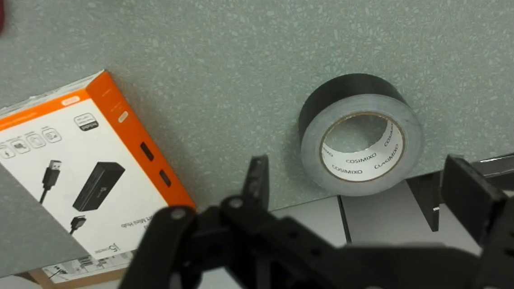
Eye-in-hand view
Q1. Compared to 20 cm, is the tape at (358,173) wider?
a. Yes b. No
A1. b

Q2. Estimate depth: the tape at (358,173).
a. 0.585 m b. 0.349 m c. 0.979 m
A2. b

